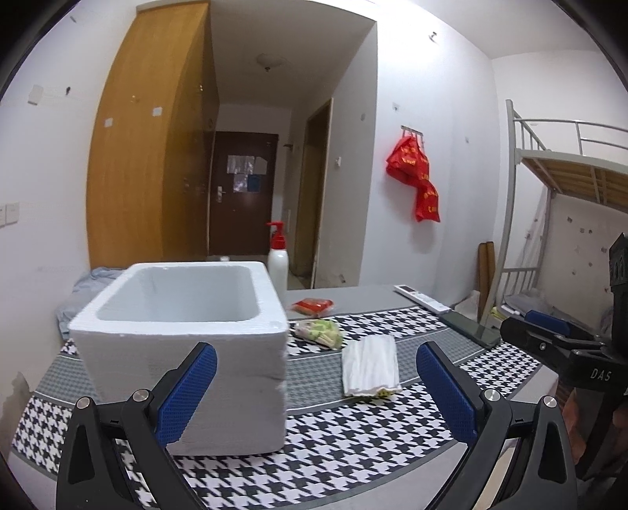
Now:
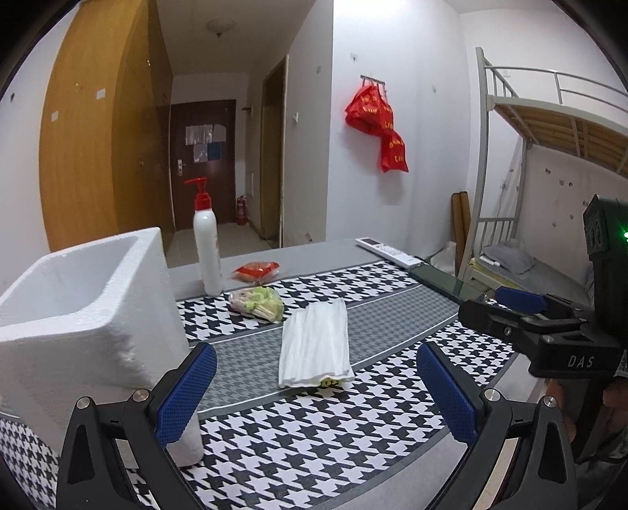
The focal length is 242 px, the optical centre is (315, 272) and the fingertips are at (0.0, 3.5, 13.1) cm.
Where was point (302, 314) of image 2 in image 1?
[358, 343]
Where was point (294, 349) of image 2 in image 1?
[356, 368]
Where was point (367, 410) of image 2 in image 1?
[408, 415]
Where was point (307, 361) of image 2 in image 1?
[367, 376]
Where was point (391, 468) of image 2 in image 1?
[426, 456]
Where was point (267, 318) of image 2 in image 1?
[327, 345]
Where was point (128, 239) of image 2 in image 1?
[239, 269]
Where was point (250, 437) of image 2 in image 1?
[321, 431]
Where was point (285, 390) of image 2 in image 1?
[348, 398]
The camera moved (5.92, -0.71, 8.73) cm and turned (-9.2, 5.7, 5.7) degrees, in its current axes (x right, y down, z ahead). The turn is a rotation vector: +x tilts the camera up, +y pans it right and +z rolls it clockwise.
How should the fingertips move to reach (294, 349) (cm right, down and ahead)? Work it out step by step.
In image 1: (356, 368)
Lens distortion: too large to triangulate
Depth by eye ≈ 26.2 cm
Right of the camera ≈ -2.3 cm
Down from the camera ≈ 8.6 cm
Offset = (right, down, depth) − fingertips = (-2.3, 8.6, 26.2) − (0.0, 3.5, 13.1) = (-2.3, 5.1, 13.1) cm
Between the fingers? no
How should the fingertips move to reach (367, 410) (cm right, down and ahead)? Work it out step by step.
In image 1: (408, 415)
Lens distortion: too large to triangulate
Depth by eye ≈ 21.3 cm
Right of the camera ≈ 5.2 cm
Down from the camera ≈ 13.9 cm
Offset = (right, down, depth) − fingertips = (5.2, 13.9, 21.3) − (0.0, 3.5, 13.1) = (5.2, 10.4, 8.2) cm
Between the fingers? no
